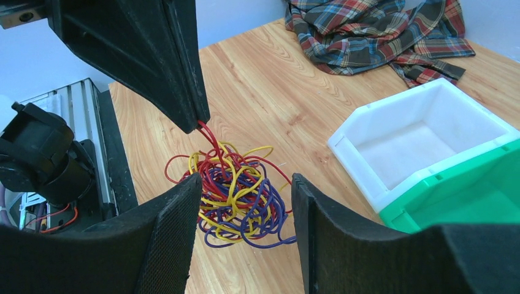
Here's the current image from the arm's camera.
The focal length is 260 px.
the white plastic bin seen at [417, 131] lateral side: Right.
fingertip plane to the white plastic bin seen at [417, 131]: 0.201m.
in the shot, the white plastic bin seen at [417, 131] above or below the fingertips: Above.
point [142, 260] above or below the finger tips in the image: Below.
